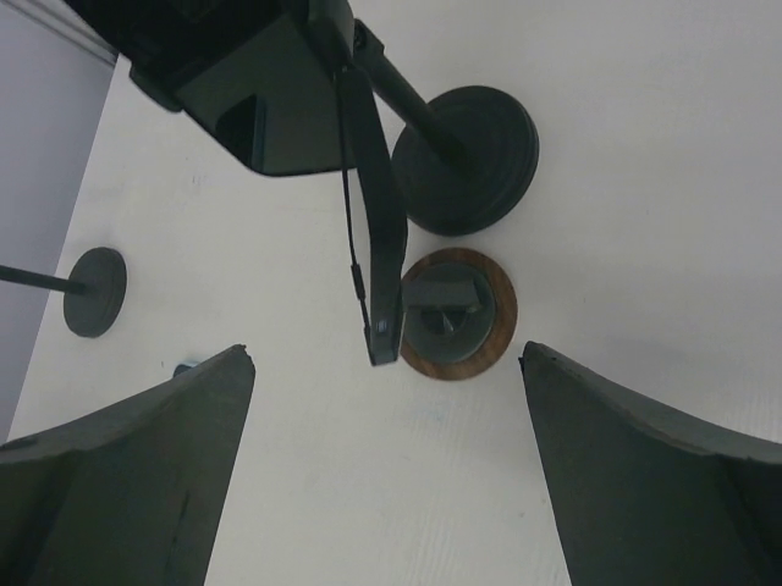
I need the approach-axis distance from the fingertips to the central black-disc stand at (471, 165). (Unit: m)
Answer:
0.201 m
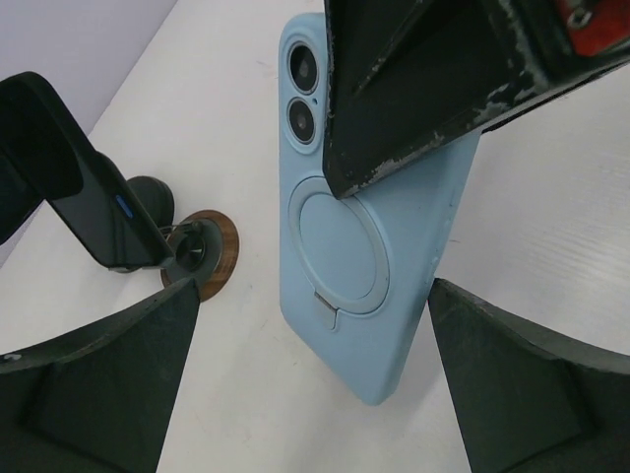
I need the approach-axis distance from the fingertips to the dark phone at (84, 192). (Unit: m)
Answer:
0.120 m
